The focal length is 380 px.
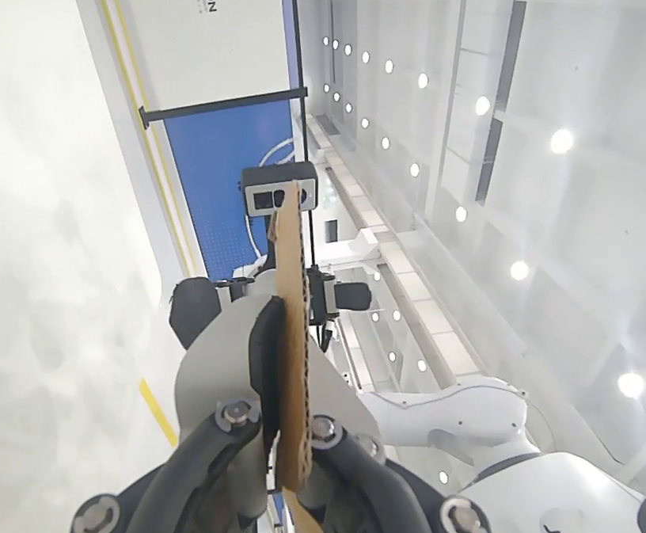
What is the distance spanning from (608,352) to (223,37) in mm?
4507

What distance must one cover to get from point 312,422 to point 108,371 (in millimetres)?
384

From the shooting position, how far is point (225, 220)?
10.826ft

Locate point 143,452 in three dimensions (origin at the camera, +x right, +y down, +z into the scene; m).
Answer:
(-0.236, 0.242, 0.446)

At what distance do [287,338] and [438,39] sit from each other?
6.41 m

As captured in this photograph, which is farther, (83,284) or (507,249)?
(507,249)

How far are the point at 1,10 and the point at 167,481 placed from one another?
40.9 cm

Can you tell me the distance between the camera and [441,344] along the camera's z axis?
565.9 cm

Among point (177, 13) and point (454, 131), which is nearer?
point (177, 13)

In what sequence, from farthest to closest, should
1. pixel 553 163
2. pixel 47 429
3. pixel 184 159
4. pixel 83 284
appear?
pixel 553 163 > pixel 184 159 > pixel 83 284 > pixel 47 429

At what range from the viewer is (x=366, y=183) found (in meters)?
7.44

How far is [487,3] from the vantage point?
4837mm

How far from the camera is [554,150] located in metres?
4.37

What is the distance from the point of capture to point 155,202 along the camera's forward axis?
2.72m

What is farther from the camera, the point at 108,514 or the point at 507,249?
the point at 507,249

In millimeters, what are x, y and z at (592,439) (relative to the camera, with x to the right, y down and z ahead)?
(2984, 1875, 4109)

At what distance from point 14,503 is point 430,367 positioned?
604.0 cm

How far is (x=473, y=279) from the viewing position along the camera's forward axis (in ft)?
18.59

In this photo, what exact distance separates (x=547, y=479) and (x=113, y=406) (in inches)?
20.12

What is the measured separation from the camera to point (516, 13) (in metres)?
4.52

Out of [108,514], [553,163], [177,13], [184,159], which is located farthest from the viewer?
[553,163]

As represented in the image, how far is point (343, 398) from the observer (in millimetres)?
99

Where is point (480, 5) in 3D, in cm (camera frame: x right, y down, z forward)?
(182.1, -301.4, 492.0)
